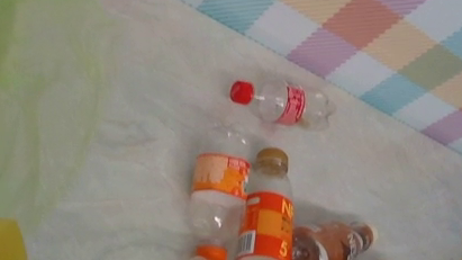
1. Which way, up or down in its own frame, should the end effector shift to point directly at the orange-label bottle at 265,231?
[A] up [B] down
[B]
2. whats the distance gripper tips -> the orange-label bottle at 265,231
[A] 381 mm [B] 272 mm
[A]
